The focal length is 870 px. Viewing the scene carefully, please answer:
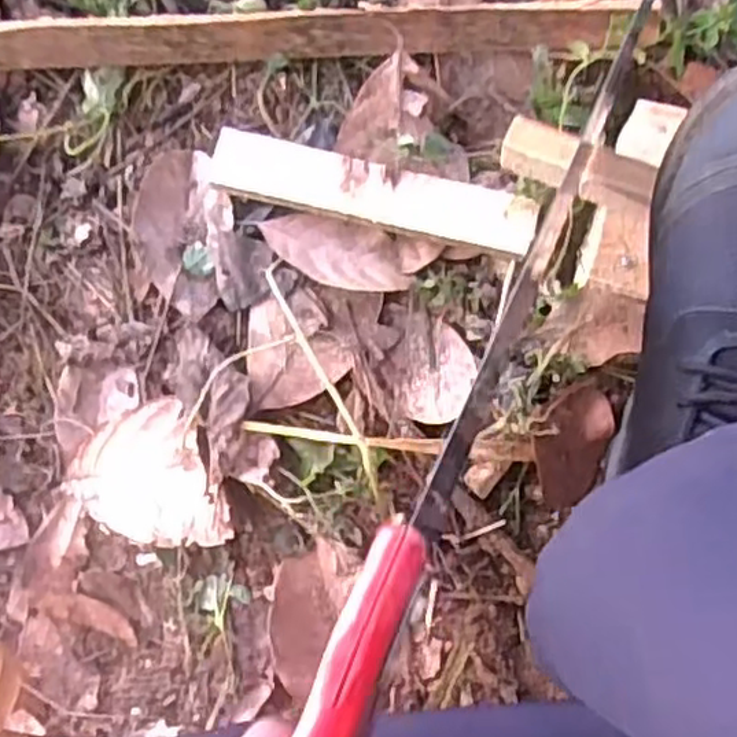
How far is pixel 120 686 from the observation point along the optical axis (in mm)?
508

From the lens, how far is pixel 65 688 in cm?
51.2

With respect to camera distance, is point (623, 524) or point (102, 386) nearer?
point (623, 524)

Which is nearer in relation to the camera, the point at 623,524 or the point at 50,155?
the point at 623,524

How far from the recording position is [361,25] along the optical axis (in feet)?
1.58

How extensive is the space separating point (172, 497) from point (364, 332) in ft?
0.47

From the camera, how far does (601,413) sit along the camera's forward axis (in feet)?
1.49

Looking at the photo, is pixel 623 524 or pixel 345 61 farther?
pixel 345 61

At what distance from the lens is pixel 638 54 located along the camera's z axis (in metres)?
0.46

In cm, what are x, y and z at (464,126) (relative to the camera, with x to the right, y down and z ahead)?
(5.4, -13.6, 49.4)

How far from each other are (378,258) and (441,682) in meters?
0.24

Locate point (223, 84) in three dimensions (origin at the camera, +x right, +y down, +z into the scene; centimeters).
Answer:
(-8.5, -16.5, 51.0)

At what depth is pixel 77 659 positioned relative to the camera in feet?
1.69

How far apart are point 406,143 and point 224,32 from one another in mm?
125

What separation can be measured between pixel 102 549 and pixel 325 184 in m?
0.25

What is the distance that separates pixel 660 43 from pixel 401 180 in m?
0.15

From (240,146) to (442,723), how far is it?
338 mm

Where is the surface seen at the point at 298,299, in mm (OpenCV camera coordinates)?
(-39, -38, 489)

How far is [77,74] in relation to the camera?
517mm

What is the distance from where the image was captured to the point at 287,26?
0.49m

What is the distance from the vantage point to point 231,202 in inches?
19.63
